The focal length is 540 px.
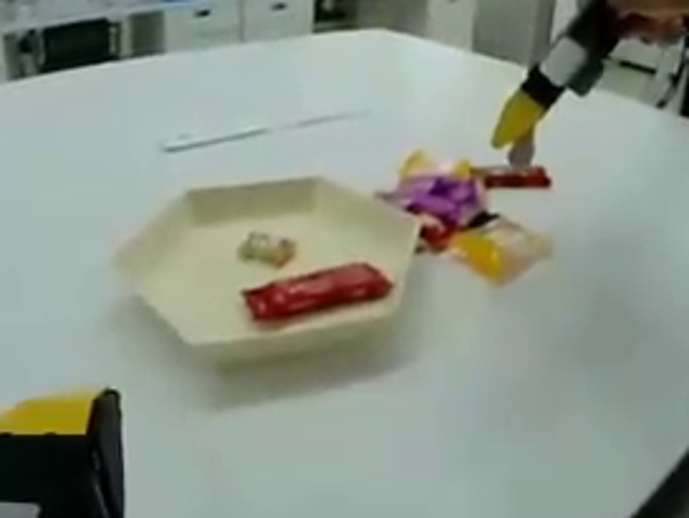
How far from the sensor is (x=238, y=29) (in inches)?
93.01

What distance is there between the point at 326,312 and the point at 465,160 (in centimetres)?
26.4

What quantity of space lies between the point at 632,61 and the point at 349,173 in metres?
4.744

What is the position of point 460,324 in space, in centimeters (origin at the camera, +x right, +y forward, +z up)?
(7.4, 34.0, -4.4)

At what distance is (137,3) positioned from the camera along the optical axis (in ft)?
7.262

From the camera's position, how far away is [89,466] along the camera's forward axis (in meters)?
0.077

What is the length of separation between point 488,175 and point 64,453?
1.600ft

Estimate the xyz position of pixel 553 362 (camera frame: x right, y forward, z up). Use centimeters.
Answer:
(12.4, 30.4, -6.6)

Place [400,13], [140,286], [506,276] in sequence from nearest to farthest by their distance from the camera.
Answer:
[140,286] < [506,276] < [400,13]

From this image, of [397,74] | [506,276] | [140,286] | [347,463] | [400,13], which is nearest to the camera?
[347,463]

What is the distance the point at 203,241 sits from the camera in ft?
1.359

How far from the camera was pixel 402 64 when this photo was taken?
0.996 m

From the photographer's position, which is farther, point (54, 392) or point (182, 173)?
point (182, 173)

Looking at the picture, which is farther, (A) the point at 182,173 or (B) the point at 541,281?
(A) the point at 182,173

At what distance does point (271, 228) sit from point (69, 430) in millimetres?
351

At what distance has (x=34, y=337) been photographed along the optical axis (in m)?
0.317

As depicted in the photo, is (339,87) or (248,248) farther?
(339,87)

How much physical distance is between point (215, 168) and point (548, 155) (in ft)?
1.244

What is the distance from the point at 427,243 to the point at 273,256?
12.1 centimetres

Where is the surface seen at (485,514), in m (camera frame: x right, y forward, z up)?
(0.060, 0.221, -0.120)

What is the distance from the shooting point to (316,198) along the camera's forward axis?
450 mm

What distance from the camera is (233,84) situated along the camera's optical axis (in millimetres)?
853

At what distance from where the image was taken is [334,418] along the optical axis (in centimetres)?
27.6
